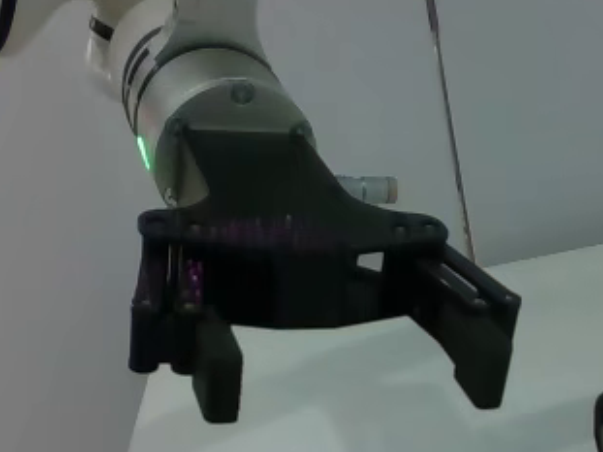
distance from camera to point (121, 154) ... 83.3 cm.
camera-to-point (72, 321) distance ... 87.3 cm.
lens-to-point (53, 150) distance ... 83.4 cm.
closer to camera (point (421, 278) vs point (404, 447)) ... Point (421, 278).
